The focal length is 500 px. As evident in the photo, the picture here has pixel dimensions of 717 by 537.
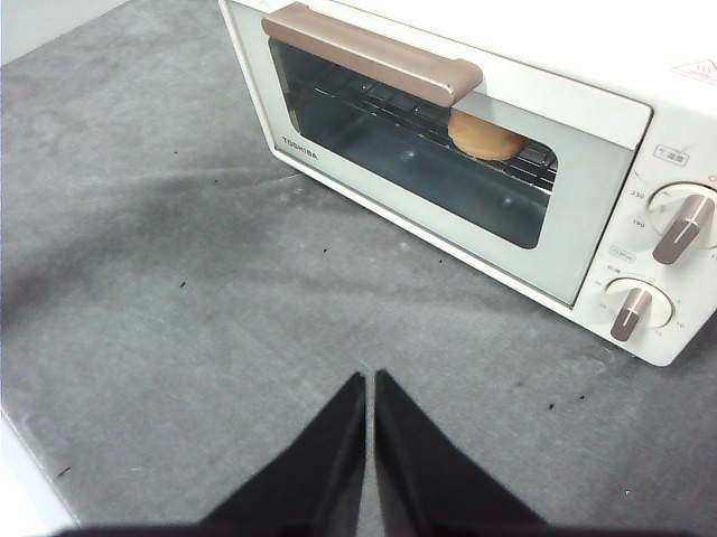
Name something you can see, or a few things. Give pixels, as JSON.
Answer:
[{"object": "thin metal wire rack", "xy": [536, 171]}]

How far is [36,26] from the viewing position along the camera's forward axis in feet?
2.295

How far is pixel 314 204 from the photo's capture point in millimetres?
473

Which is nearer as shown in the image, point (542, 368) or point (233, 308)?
point (542, 368)

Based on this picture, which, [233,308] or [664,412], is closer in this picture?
[664,412]

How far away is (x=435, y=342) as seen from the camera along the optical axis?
0.375 meters

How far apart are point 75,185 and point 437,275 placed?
1.270 ft

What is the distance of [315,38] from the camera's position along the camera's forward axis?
288 millimetres

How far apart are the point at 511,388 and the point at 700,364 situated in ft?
0.418

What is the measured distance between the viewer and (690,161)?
210 millimetres

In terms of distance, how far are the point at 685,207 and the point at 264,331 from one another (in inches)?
11.50

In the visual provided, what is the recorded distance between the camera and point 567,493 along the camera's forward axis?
305 millimetres

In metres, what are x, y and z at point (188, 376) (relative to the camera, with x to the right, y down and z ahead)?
(-0.134, 0.083, 0.382)

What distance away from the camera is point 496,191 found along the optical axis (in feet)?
1.424

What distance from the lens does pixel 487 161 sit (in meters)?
0.356

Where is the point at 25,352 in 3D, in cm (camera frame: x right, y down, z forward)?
(-27.6, 7.0, 40.9)

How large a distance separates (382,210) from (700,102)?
0.256 meters

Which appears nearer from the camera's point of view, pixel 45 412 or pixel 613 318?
pixel 613 318
